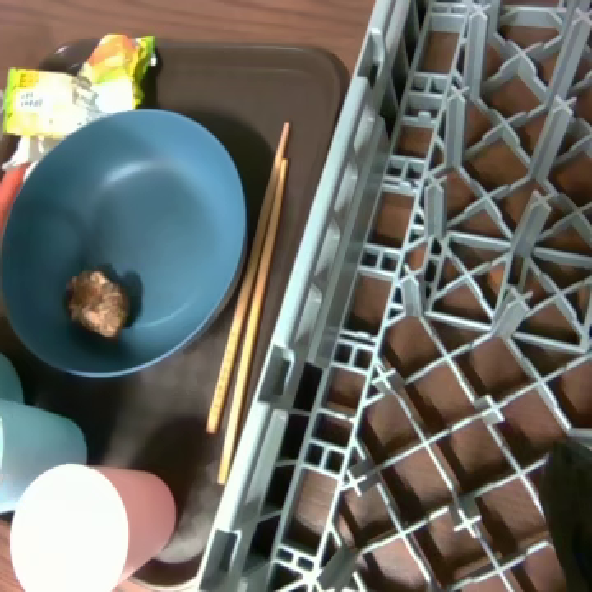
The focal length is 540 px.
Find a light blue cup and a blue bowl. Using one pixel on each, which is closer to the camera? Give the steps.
Light blue cup: pixel (30, 438), depth ≈ 34.3 cm
Blue bowl: pixel (129, 208), depth ≈ 43.9 cm
Comparison: 34.3 < 43.9
Closer: light blue cup
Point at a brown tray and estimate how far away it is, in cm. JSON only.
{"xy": [240, 87], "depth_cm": 44.0}
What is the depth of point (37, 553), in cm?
30.4
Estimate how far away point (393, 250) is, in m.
0.356
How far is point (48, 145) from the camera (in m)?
0.455
